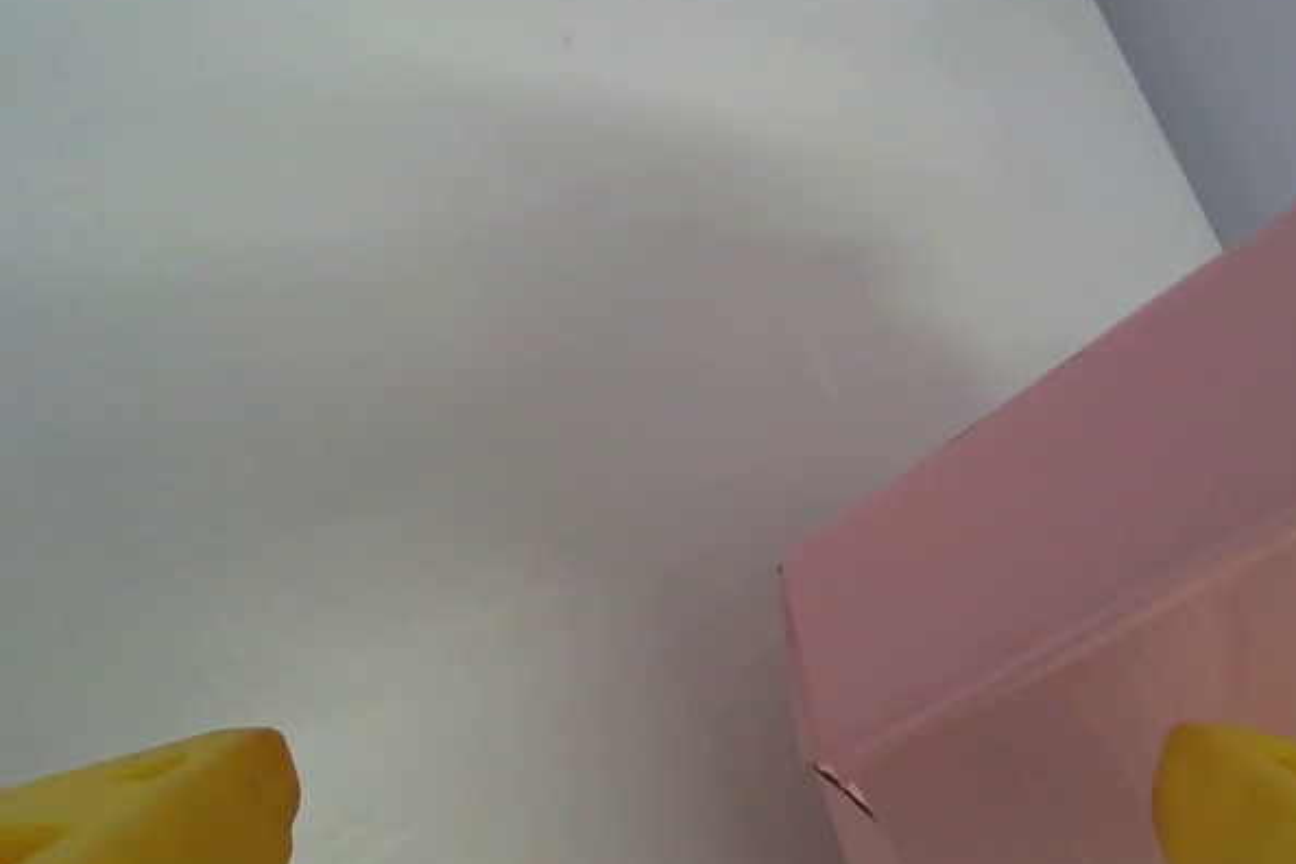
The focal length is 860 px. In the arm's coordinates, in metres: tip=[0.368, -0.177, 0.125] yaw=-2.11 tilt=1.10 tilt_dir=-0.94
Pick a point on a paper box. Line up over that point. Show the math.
Paper box: at (1146, 548)
Spot straight below the gripper: (384, 835)
Gap right in the image ~ 0.059 m
Gap up in the image ~ 0.033 m
Image right, in the arm's axes = (cos(yaw), sin(yaw)) = (cos(-2.11), sin(-2.11)) = (-0.513, -0.858)
Image up, in the arm's axes = (-sin(yaw), cos(yaw)) = (0.858, -0.513)
Move = gap right * image right + gap up * image up = 0.059 * (-0.513, -0.858) + 0.033 * (0.858, -0.513) = (-0.002, -0.068) m
Goal = tip + move = (0.368, -0.177) + (-0.002, -0.068) = (0.366, -0.245) m
Length of the move = sqrt((-0.002)**2 + (-0.068)**2) = 0.068 m
Lined up already (within 0.02 m)? 0.068 >= 0.02, so no
